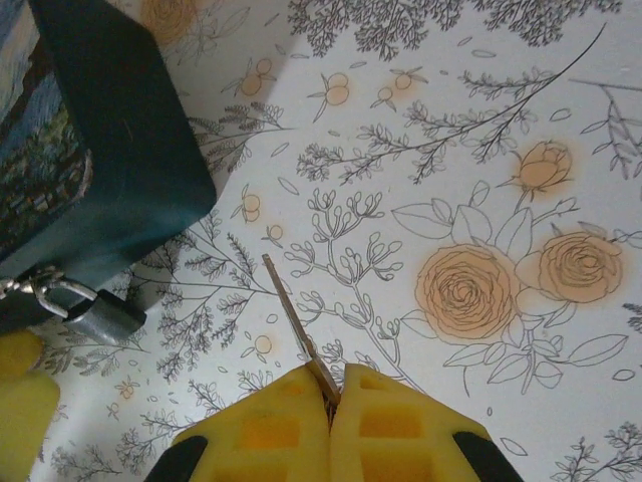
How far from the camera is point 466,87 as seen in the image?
16.0cm

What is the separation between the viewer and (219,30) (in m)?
0.21

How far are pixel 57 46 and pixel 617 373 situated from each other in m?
0.24

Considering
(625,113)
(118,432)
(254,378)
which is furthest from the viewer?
(118,432)

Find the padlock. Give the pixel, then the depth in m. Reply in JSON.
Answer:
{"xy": [100, 314], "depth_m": 0.196}

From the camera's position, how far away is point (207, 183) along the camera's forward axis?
19.9 centimetres

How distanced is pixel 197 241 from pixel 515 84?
165 millimetres

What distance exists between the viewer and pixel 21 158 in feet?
0.48

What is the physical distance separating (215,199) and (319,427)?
157mm

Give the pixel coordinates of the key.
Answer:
(299, 331)

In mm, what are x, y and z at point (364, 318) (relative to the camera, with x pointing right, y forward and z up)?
(18, 173, -34)

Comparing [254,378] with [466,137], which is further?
[254,378]

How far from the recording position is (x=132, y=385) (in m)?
0.22

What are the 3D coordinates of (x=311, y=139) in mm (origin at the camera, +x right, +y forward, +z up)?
(-6, 185, 48)

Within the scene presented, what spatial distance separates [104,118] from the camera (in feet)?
0.48

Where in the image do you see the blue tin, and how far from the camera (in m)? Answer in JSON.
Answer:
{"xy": [95, 151], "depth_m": 0.137}

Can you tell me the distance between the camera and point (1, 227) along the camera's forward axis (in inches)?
5.94

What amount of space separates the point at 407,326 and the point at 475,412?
4.2cm

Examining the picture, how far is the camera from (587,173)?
0.470 ft

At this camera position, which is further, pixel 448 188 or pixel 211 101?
pixel 211 101
